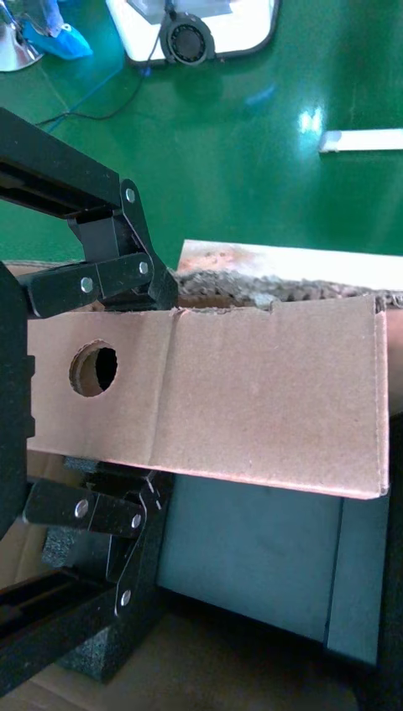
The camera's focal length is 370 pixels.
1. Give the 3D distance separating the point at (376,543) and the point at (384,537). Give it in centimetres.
0.9 cm
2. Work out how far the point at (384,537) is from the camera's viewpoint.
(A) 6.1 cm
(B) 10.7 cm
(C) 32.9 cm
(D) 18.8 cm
(C) 32.9 cm
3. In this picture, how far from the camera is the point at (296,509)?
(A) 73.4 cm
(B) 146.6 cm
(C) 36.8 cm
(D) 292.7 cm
(C) 36.8 cm
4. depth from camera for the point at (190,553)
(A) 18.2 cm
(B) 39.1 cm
(B) 39.1 cm
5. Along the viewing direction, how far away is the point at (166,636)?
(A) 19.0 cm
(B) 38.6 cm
(B) 38.6 cm
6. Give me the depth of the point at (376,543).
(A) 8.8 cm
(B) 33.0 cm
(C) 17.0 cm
(B) 33.0 cm
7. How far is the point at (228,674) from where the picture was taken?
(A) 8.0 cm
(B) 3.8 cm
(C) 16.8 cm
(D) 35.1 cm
(D) 35.1 cm
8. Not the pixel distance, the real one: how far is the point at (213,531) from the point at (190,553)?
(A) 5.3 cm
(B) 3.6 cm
(B) 3.6 cm
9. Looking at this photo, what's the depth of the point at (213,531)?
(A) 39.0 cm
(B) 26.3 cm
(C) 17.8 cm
(A) 39.0 cm
